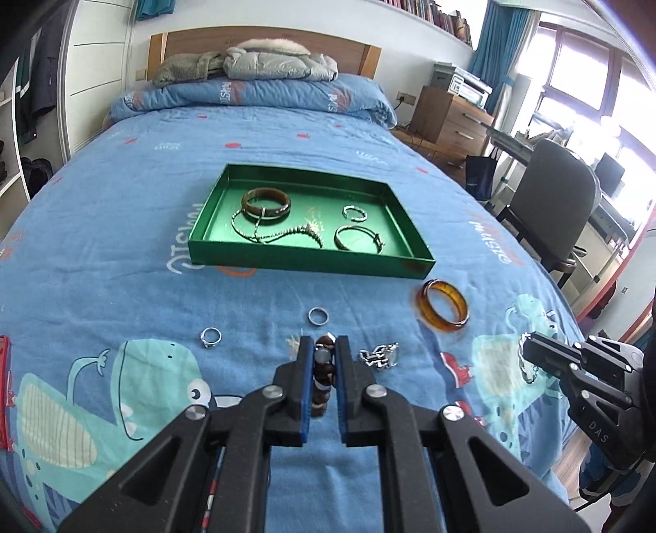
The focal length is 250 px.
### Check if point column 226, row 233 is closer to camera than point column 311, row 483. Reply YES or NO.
NO

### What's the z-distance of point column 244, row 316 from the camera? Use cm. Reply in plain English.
23.5 cm or so.

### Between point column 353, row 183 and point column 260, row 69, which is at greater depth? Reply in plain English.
Point column 260, row 69, I'd say.

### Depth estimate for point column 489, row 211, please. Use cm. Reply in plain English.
Estimated at 170.3 cm.

